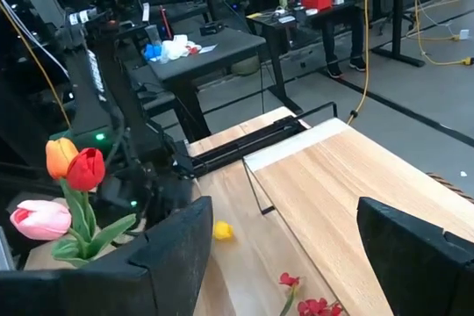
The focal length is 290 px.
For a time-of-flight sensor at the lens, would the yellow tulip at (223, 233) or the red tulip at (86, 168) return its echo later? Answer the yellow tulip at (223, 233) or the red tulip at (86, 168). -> the yellow tulip
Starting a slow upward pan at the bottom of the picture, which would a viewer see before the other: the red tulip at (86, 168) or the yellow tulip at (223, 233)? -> the yellow tulip
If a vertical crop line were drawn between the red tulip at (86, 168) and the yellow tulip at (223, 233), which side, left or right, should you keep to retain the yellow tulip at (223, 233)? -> right
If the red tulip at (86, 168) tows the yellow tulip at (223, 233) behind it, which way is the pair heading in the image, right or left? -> left
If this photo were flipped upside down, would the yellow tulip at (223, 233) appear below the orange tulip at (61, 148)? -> no
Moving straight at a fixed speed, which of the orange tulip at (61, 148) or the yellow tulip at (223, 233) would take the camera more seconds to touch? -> the yellow tulip
